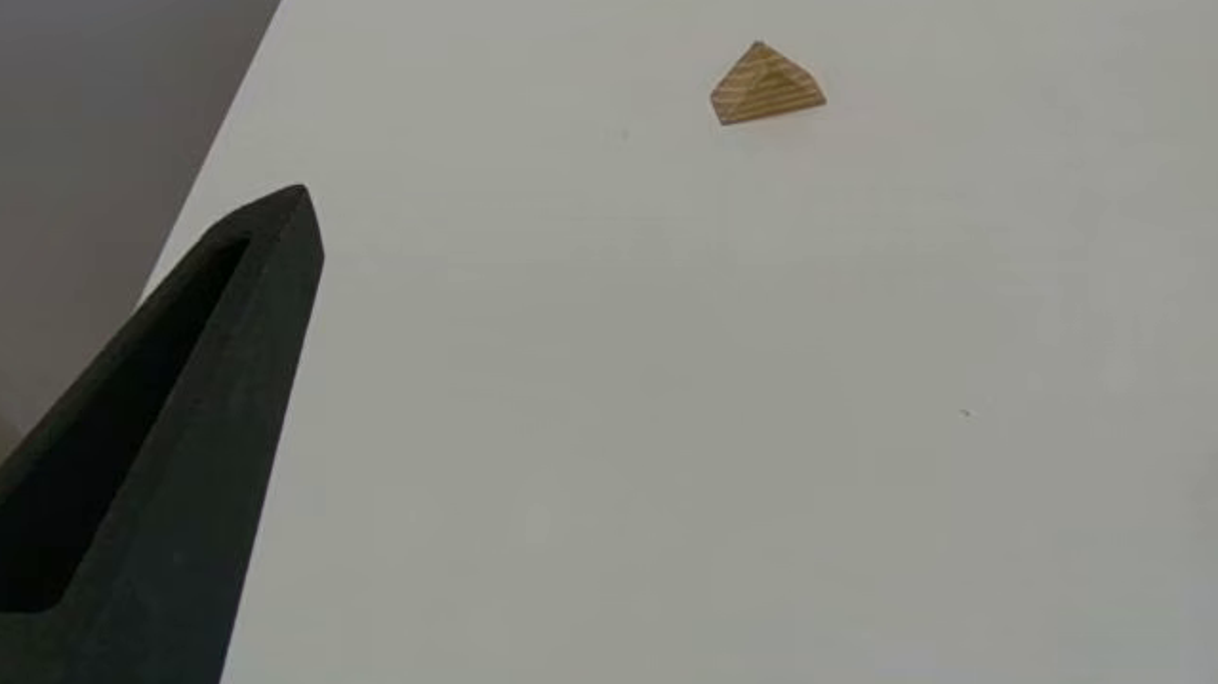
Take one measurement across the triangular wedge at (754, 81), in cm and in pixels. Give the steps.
True span ≈ 4.4 cm
Edges: (711, 90), (808, 71)
Apparent span = √((808 − 711)² + (90 − 71)²) = 99 px
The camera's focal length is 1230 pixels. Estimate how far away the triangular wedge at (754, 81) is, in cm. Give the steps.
Depth = focal length × true span / apparent span = 1230 × 4.4 / 99 = 54.7 cm
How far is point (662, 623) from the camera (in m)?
0.361
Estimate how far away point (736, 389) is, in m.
0.426
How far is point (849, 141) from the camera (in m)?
0.523
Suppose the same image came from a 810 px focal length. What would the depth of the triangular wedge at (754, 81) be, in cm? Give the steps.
Depth = focal length × true span / apparent span = 810 × 4.4 / 99 = 36.0 cm
